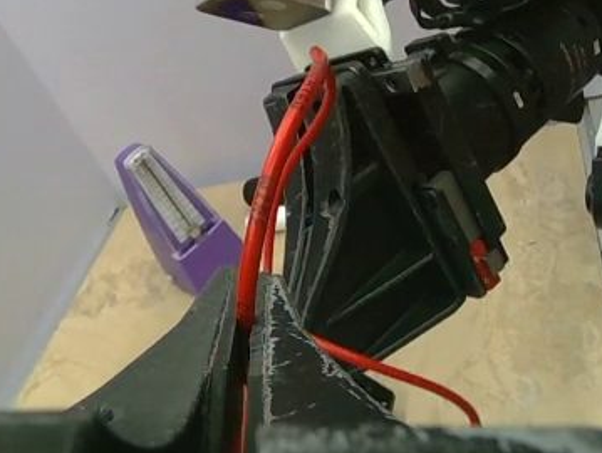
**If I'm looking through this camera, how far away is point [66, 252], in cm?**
About 100.2cm from the camera.

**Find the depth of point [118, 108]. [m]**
The camera is 1.004m from point [118, 108].

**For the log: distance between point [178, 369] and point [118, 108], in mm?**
975mm

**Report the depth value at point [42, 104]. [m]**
0.994m from the camera.

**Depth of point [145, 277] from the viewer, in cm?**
92.5cm, roughly.

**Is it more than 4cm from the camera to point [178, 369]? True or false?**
true

